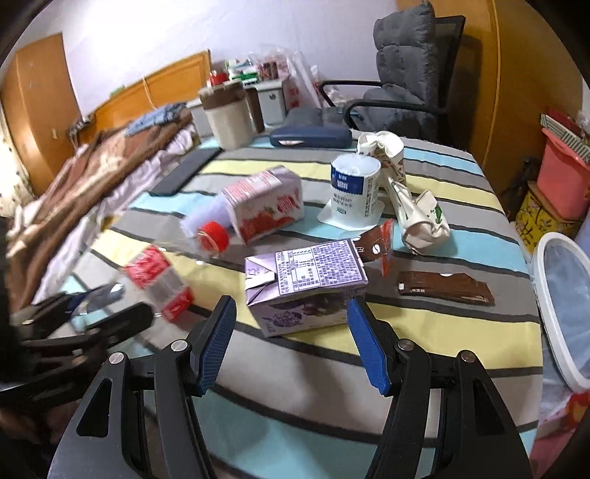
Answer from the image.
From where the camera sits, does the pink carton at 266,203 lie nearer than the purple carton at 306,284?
No

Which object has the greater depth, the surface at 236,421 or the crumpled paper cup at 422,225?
The crumpled paper cup at 422,225

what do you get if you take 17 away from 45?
45 minus 17 is 28.

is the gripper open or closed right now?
it's open

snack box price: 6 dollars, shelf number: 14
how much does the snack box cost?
the snack box costs 6 dollars.

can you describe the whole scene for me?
a gripper with blue pads is reaching over a table with a striped cloth, where cartons, a crushed cup, wrappers and a plastic bottle are scattered. behind the table there's a dark padded office chair and a bed with a wooden headboard. a red bin and a white tub sit off to the right.

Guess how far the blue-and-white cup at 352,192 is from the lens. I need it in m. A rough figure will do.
Approximately 0.19 m

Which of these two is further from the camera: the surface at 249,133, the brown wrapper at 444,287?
The surface at 249,133

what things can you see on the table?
there are a couple of drink cartons, a red and white can, a plastic bottle with a red cap, a crushed cup, crumpled paper, brown wrappers and a jug.

